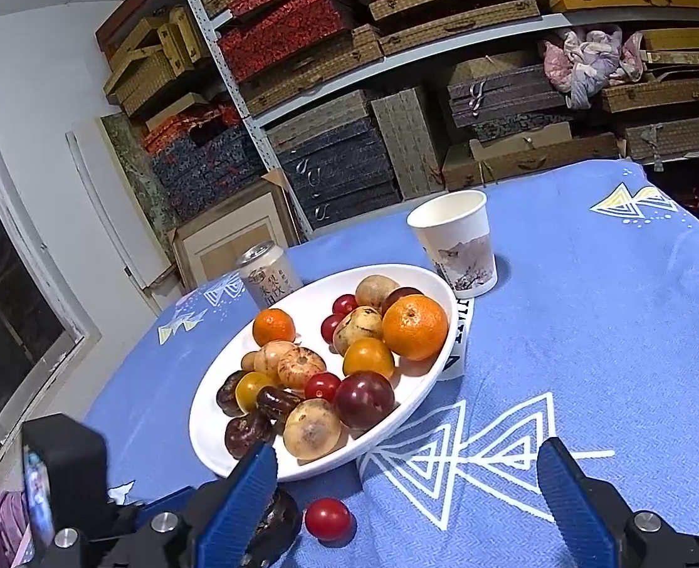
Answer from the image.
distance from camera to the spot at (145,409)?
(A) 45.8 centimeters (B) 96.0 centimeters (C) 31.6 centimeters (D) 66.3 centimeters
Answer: (A) 45.8 centimeters
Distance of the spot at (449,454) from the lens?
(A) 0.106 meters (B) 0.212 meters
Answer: (B) 0.212 meters
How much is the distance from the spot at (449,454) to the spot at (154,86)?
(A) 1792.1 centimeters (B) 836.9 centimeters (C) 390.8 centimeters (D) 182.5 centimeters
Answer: (D) 182.5 centimeters
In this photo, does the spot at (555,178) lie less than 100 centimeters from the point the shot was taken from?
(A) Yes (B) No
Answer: (A) Yes
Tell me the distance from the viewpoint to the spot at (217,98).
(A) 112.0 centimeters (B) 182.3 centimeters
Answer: (B) 182.3 centimeters
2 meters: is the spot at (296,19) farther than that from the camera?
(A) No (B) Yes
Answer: (A) No
